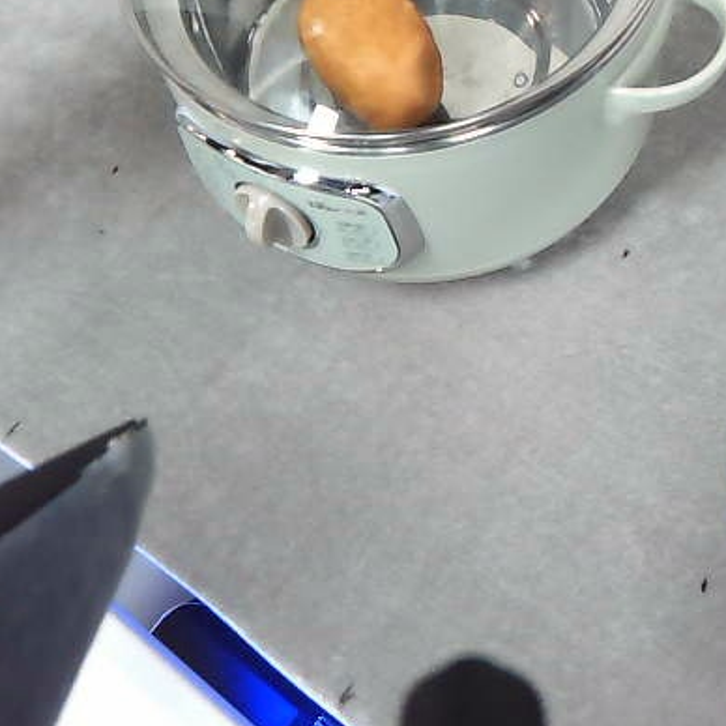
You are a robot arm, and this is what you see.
Question: Say whether the potato at x=369, y=47 is less than 6.5 inches from the pincer tips.
Answer: no

